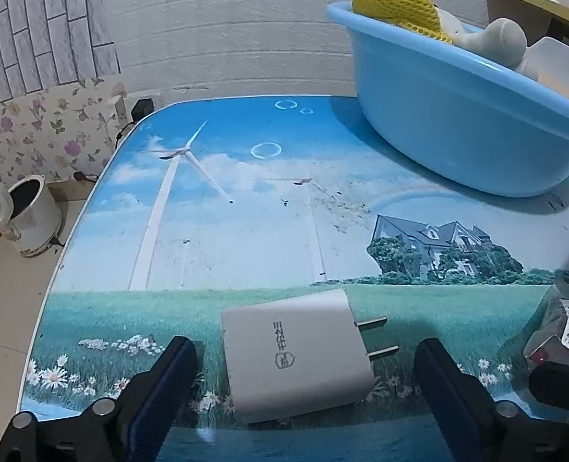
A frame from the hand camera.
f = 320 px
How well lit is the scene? Brightly and fairly evenly lit.
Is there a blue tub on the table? Yes, there is.
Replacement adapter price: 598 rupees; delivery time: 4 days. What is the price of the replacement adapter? The replacement adapter costs 598 rupees.
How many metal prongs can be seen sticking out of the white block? Two metal prongs can be seen.
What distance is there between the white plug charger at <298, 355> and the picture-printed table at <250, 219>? approx. 3.6 inches
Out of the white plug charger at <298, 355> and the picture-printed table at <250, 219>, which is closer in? the white plug charger
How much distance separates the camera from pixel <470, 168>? approx. 6.7 inches
